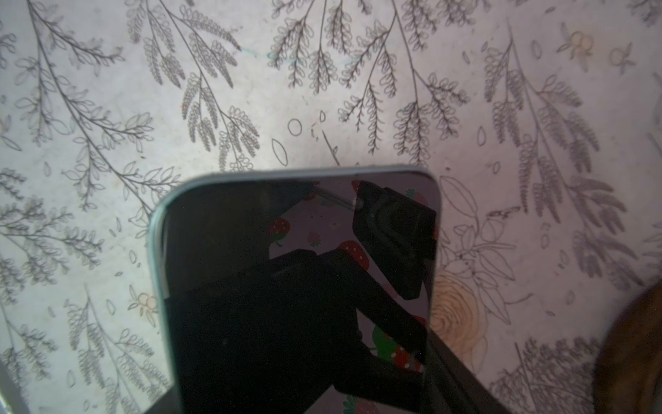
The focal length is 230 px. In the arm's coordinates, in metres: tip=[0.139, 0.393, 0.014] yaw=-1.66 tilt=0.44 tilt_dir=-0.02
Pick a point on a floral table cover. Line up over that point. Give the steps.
Floral table cover: at (322, 90)
Spot straight below the gripper: (324, 327)
Offset right in the image: about 0.000 m
Offset up in the image: about 0.092 m
Image right, in the arm's axes = (cos(yaw), sin(yaw)) = (cos(-1.66), sin(-1.66)) = (-0.089, -0.996)
Image up, in the arm's axes = (-sin(yaw), cos(yaw)) = (0.996, -0.089)
Move = offset right * image right + offset up * image up = 0.000 * (-0.089, -0.996) + 0.092 * (0.996, -0.089) = (0.092, -0.008) m
New position = tip + move = (0.139, 0.393) + (0.092, -0.008) = (0.231, 0.385) m
Length of the move = sqrt(0.092^2 + (-0.008)^2) = 0.092 m
Lined up already (within 0.02 m)? 0.092 >= 0.02, so no
